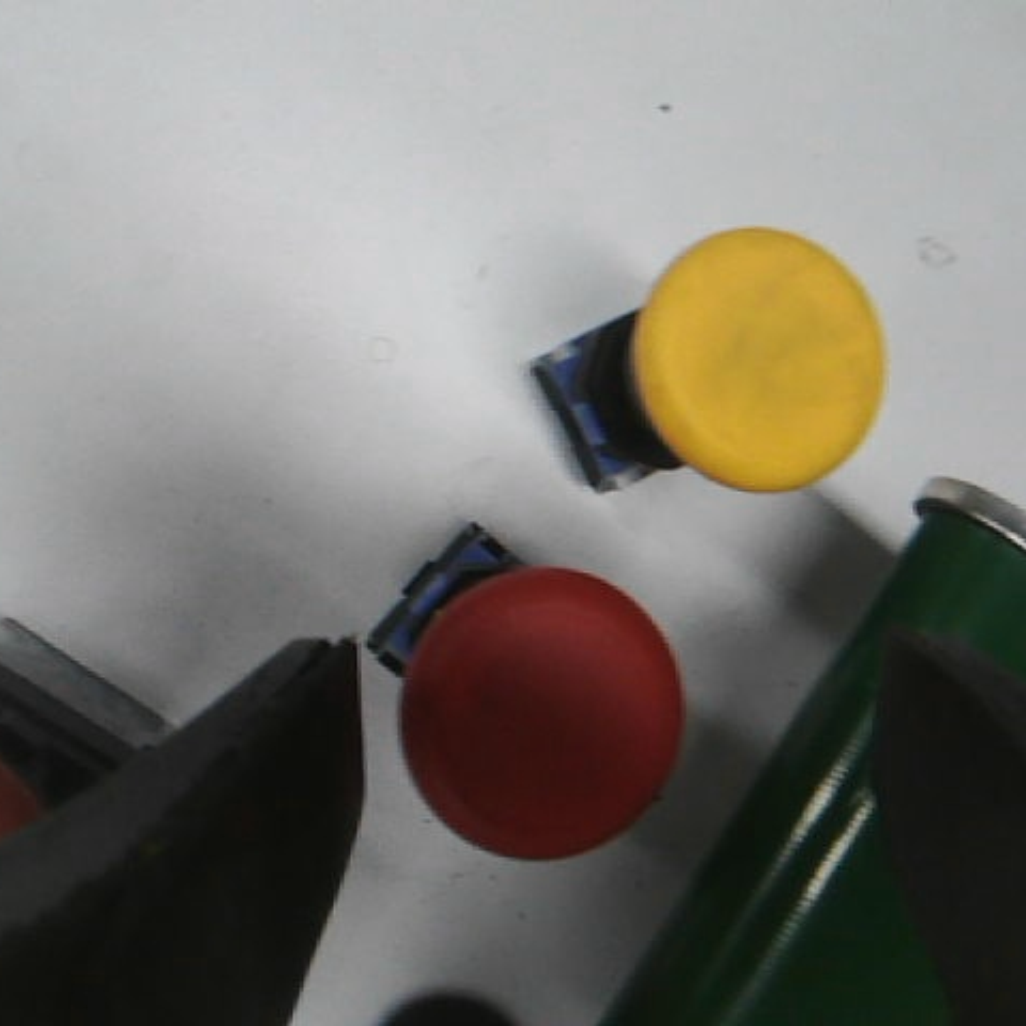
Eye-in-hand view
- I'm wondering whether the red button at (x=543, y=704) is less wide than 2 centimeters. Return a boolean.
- false
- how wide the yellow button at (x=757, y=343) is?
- approximately 3.8 centimeters
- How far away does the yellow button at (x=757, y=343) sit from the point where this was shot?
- approximately 15.0 centimeters
